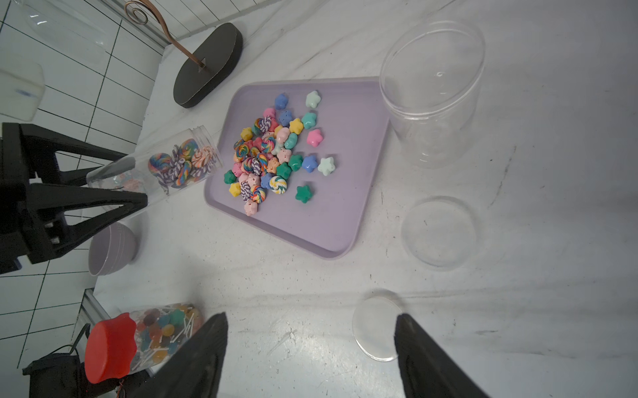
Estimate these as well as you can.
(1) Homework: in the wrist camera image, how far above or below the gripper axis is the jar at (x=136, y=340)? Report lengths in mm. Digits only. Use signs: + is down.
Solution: +198
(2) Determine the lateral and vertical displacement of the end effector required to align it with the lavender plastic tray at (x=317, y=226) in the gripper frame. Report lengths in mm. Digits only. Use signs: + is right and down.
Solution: +8, +76
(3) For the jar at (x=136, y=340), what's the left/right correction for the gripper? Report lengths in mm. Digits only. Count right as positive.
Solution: -229
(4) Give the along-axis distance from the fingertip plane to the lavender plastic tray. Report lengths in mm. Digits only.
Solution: 190
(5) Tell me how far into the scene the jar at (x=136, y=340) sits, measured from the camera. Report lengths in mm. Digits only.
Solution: 292
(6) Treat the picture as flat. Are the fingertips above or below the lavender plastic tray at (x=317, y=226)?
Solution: below
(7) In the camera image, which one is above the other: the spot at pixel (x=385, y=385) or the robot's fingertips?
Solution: the robot's fingertips
